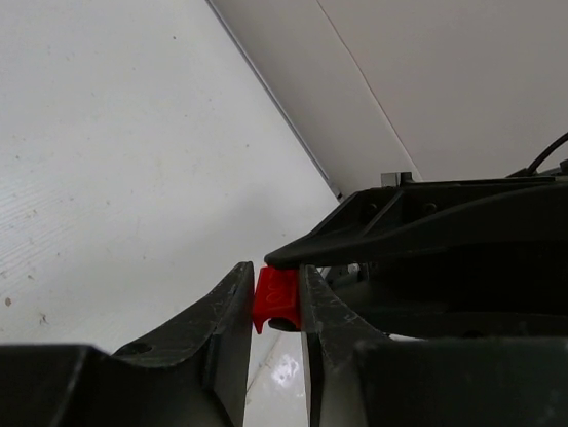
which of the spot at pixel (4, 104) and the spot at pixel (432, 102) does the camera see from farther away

the spot at pixel (432, 102)

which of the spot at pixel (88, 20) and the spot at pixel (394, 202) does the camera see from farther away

the spot at pixel (88, 20)

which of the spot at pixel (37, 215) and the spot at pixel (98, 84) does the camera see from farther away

the spot at pixel (98, 84)

